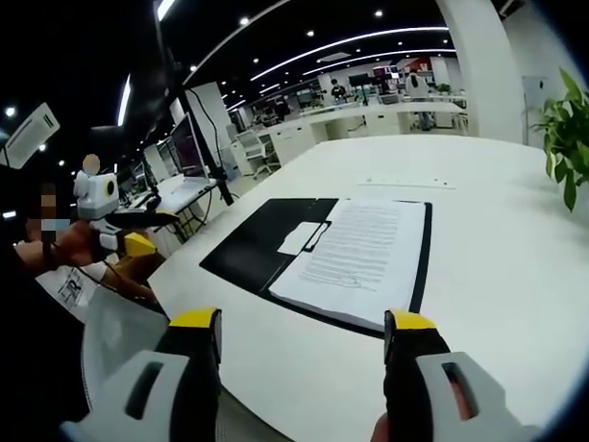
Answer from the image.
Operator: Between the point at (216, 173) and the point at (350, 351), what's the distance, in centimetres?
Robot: 75.3 centimetres
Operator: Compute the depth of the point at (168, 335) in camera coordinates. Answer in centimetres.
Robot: 9.5 centimetres
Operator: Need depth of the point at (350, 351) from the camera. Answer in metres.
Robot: 0.205 metres
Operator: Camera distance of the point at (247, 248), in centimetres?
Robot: 46.9 centimetres
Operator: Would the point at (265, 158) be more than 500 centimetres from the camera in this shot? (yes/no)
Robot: No
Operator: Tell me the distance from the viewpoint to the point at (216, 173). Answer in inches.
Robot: 29.7 inches
